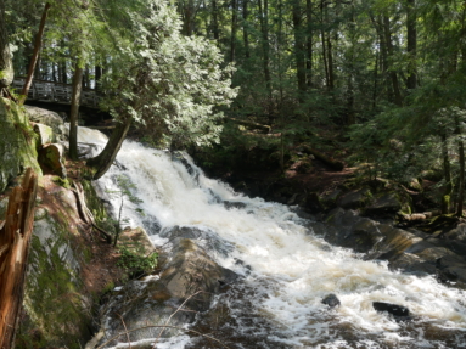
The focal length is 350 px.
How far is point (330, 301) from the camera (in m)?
7.367
